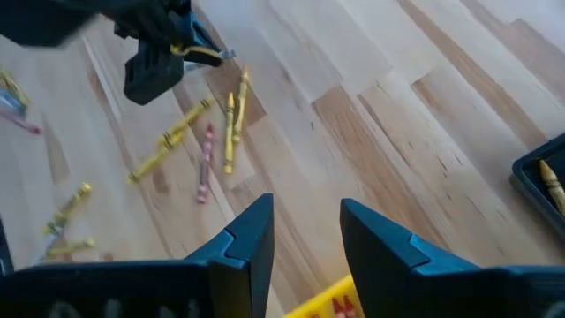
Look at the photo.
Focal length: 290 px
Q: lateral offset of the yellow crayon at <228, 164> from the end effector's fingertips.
Left 7.6 cm
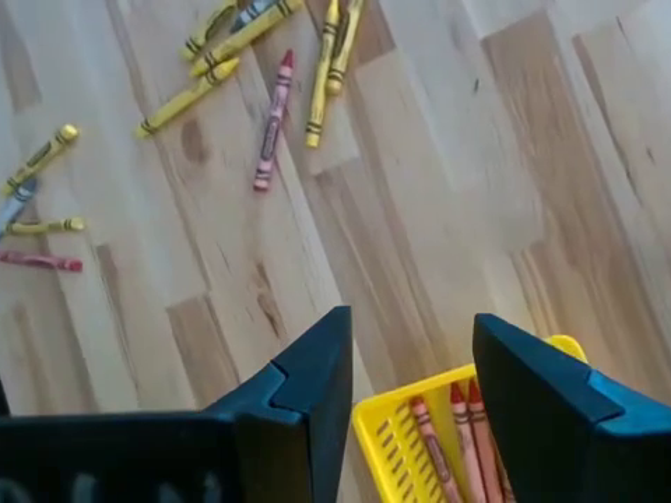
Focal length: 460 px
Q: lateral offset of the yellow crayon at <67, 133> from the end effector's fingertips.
Left 24.8 cm
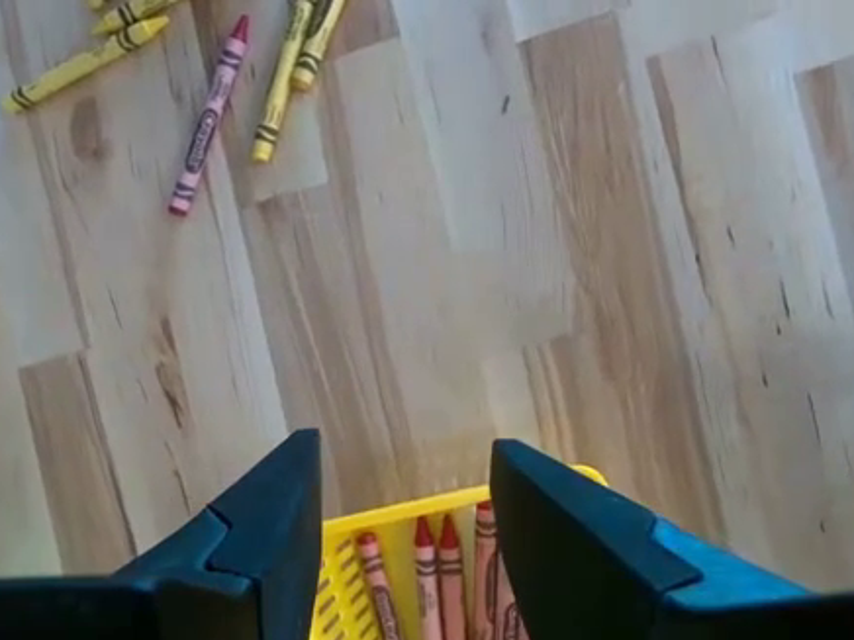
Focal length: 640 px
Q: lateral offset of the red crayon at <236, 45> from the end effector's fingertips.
Left 6.6 cm
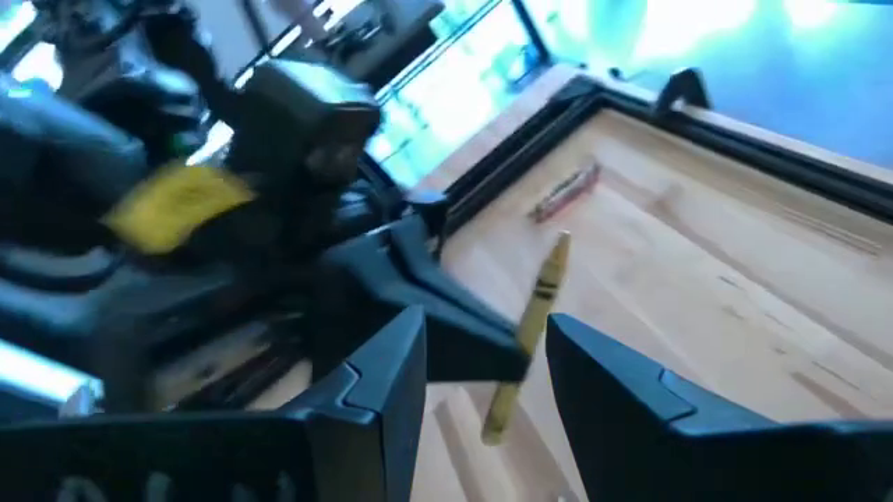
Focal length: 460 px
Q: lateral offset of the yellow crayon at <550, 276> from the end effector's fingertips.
Right 2.2 cm
